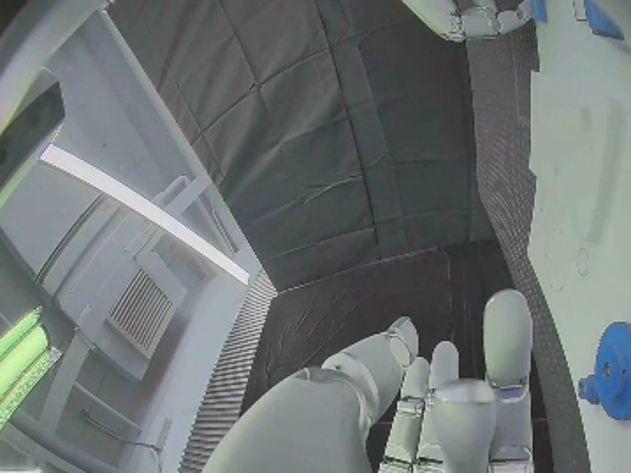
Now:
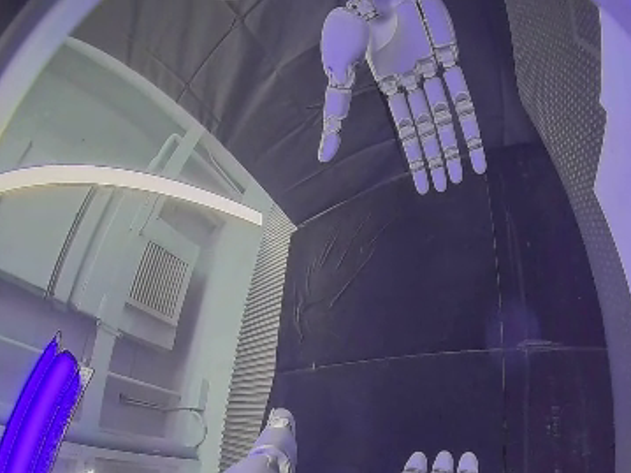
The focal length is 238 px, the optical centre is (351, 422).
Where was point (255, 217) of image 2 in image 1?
[243, 276]
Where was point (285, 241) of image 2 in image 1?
[265, 305]
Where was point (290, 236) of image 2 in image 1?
[271, 301]
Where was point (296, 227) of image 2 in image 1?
[277, 293]
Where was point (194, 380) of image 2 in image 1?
[157, 418]
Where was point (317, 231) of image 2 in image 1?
[295, 300]
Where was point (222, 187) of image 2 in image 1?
[217, 240]
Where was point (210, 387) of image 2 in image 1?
[171, 429]
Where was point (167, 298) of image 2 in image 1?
[146, 329]
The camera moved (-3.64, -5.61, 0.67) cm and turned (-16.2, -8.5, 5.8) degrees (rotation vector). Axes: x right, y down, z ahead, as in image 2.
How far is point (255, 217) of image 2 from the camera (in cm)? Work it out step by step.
In image 1: (243, 276)
Lens distortion: too large to triangulate
Estimated depth ≈ 138.9 cm
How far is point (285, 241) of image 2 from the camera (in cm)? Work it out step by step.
In image 1: (265, 305)
Lens distortion: too large to triangulate
Estimated depth ≈ 122.1 cm
